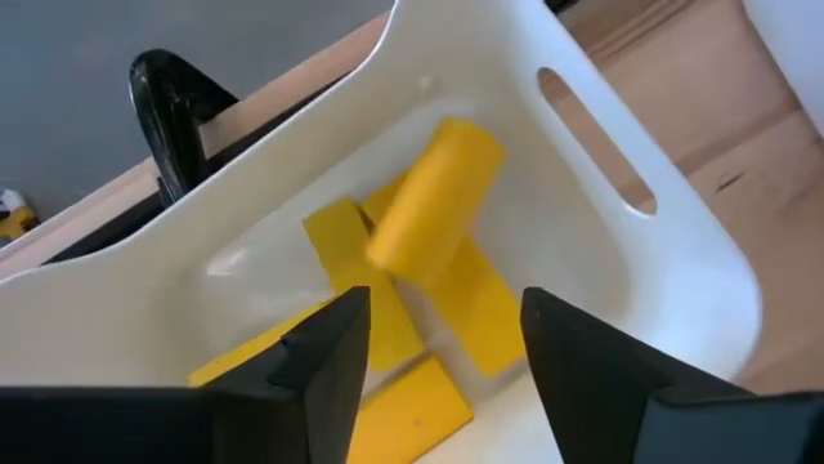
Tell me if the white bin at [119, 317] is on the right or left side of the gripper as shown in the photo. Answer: left
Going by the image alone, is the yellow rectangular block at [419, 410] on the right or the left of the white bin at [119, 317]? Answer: right
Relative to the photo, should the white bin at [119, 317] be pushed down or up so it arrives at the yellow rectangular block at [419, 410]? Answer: down
